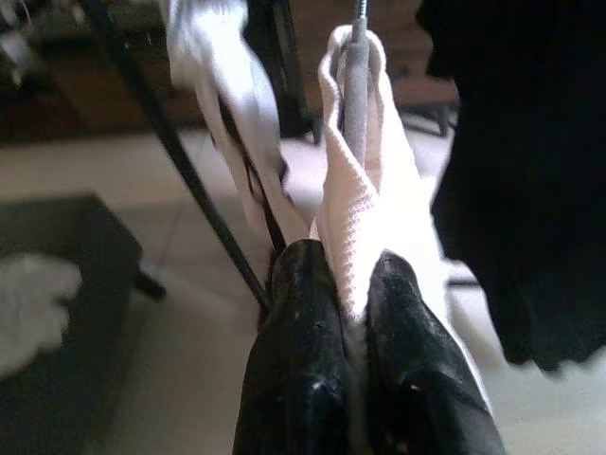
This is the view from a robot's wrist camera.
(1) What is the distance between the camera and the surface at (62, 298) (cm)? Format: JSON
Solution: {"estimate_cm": 48.1}
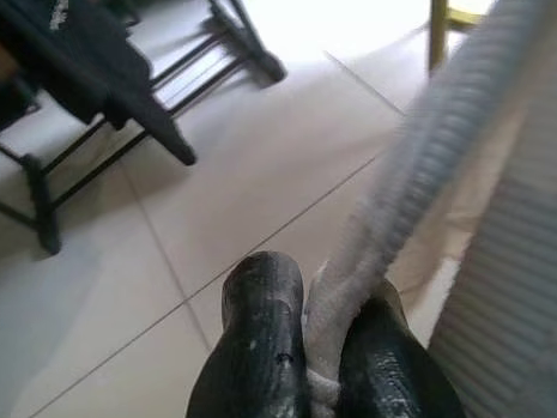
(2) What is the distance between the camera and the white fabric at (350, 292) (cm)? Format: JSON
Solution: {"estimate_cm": 6.7}
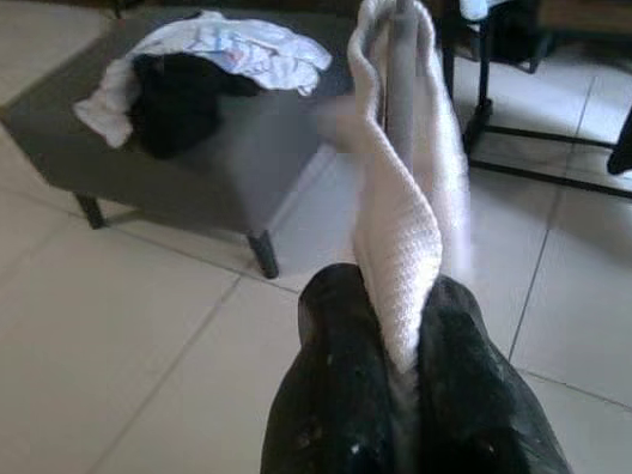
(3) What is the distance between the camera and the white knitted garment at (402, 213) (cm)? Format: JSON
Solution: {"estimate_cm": 7.3}
